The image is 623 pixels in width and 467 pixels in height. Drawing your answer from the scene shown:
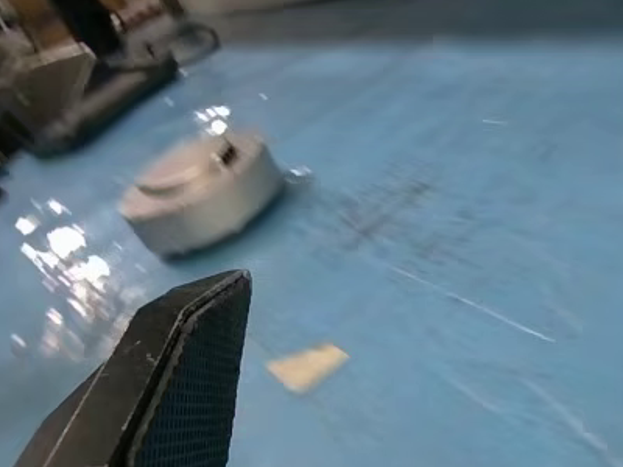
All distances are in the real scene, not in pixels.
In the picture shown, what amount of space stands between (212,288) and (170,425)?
2.5 centimetres

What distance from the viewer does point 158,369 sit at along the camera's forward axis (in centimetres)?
7.2

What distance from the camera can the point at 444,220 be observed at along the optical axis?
299 millimetres

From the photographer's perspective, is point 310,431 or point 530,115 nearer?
point 310,431

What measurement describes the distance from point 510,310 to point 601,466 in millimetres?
77

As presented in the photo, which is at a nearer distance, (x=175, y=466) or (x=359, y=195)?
(x=175, y=466)

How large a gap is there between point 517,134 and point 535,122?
0.045 feet

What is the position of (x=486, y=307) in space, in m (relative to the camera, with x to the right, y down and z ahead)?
(0.070, 0.029, 0.238)

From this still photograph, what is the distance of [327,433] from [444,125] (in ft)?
0.740

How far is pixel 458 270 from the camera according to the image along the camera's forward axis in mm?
265

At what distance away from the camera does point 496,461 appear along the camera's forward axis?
0.181m

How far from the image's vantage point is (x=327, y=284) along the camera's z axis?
0.992ft

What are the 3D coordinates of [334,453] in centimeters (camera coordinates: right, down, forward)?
(0.8, 7.7, 21.6)

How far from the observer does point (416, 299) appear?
262mm

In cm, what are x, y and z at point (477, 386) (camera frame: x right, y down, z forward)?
(5.8, 5.3, 20.9)

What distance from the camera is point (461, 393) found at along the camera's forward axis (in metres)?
0.210

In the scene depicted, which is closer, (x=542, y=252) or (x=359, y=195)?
(x=542, y=252)

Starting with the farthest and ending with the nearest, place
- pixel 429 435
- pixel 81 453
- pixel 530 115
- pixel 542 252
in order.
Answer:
1. pixel 530 115
2. pixel 542 252
3. pixel 429 435
4. pixel 81 453

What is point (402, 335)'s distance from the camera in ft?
0.816

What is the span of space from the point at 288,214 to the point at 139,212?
0.087 meters

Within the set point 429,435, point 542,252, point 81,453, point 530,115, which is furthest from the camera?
point 530,115

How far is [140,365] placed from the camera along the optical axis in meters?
0.073

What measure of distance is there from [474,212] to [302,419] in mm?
130
